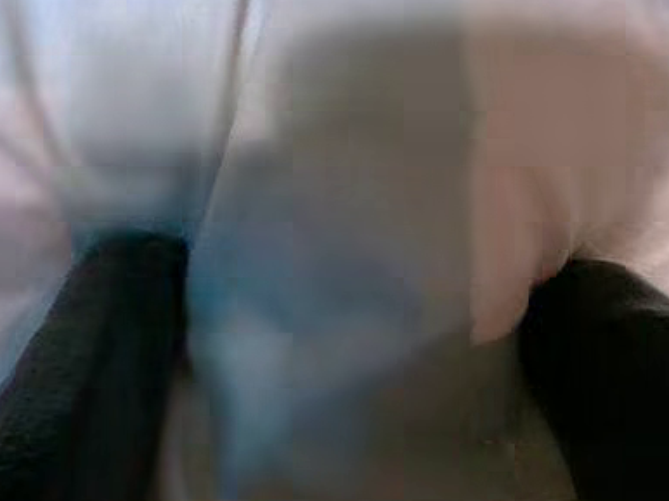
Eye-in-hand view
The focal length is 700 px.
depth of the surface at (227,6)
Roughly is fine.

approximately 82 mm

depth of the surface at (409,364)
Roughly is fine.

approximately 84 mm

depth of the surface at (505,352)
Roughly is fine.

approximately 91 mm

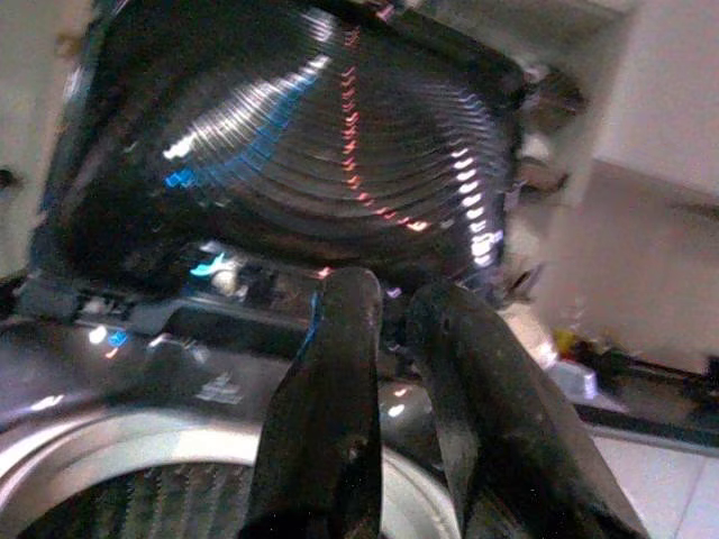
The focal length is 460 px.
depth of the surface at (376,142)
Roughly is fine.

approximately 435 mm

depth of the surface at (92,168)
Roughly is fine.

approximately 389 mm

depth of the surface at (458,498)
Roughly is fine.

approximately 68 mm

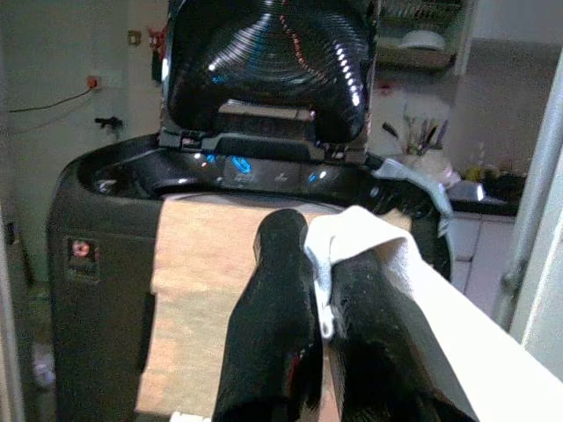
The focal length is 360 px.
depth of the surface at (208,309)
Roughly is fine.

approximately 451 mm

depth of the surface at (505,324)
Roughly is fine.

approximately 448 mm

depth of the surface at (171,265)
Roughly is fine.

approximately 439 mm

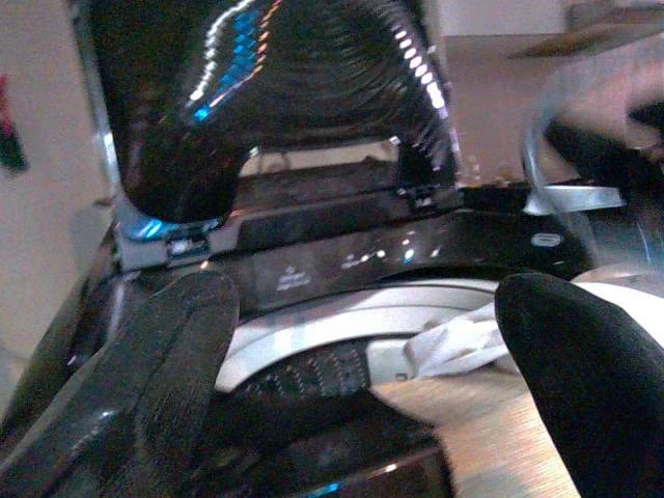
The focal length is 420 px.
depth of the surface at (449,476)
Roughly is fine.

approximately 155 mm

depth of the surface at (433,425)
Roughly is fine.

approximately 166 mm

depth of the surface at (442,465)
Roughly is fine.

approximately 155 mm

